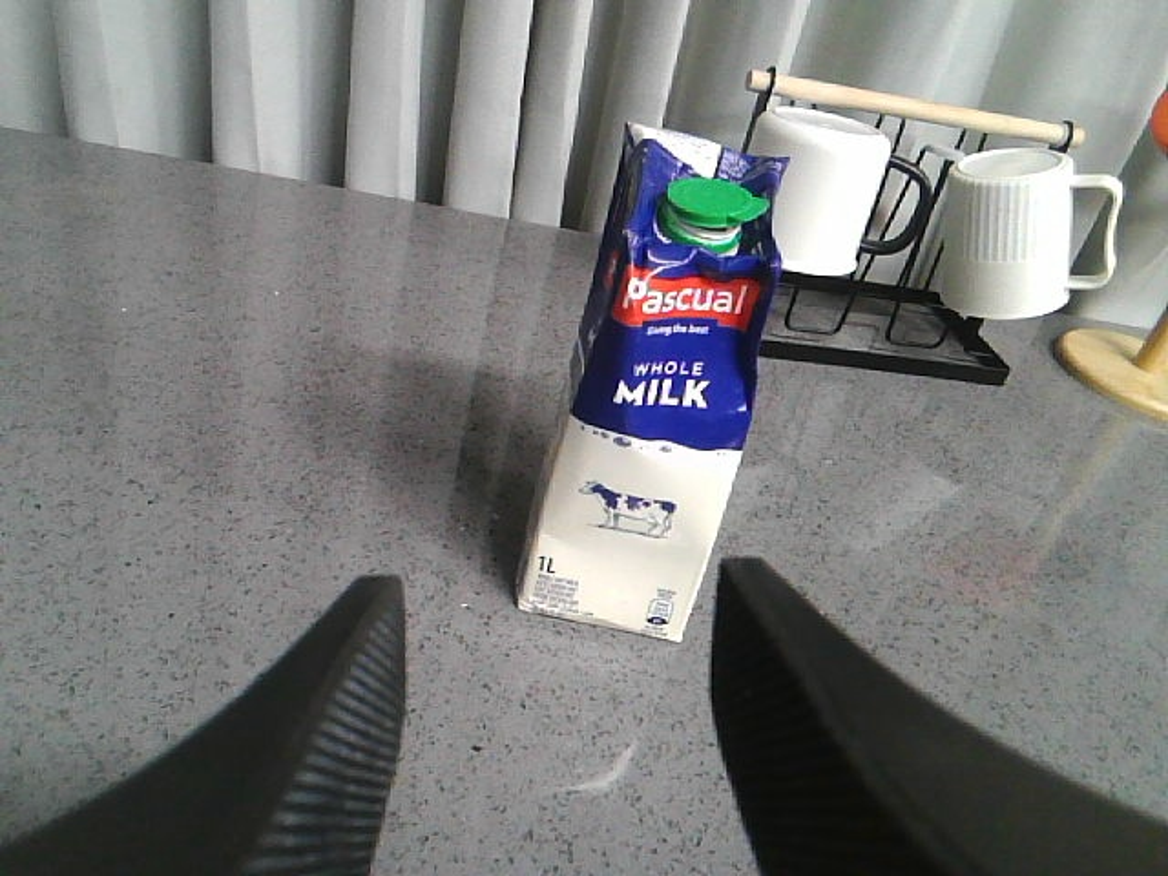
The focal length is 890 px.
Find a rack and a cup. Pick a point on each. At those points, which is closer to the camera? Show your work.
Rack: pixel (858, 320), depth: about 72.0 cm
Cup: pixel (1008, 201), depth: about 58.8 cm
Compare the depths: 58.8 < 72.0
Answer: cup
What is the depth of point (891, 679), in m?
0.09
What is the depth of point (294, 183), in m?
0.73
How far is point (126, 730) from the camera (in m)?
0.31
